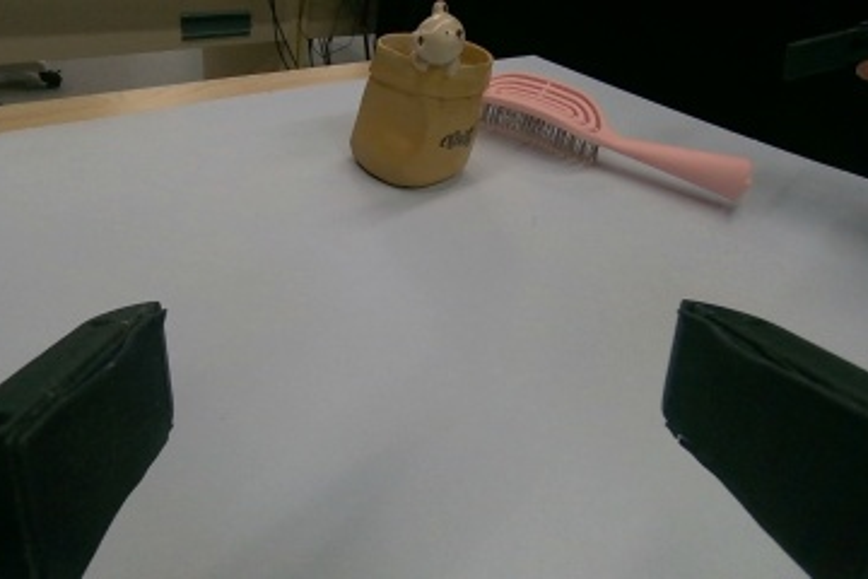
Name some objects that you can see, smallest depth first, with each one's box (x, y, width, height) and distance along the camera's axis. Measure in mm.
1. small beige plush toy: [412, 0, 53, 77]; 277 mm
2. yellow fabric pouch: [350, 34, 142, 154]; 313 mm
3. pink hair brush: [482, 72, 270, 128]; 401 mm

